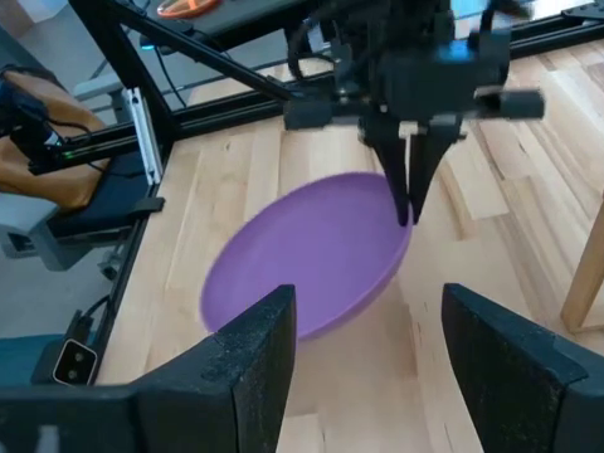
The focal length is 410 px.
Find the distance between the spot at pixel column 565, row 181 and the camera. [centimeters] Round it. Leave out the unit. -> 44
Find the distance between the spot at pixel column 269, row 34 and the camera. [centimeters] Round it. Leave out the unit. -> 95
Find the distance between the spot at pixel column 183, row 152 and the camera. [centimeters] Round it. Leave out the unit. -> 70
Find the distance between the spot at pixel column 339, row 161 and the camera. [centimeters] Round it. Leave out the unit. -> 58
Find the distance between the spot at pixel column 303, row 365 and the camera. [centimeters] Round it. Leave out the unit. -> 39
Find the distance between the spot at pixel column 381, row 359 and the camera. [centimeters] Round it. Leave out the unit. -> 37
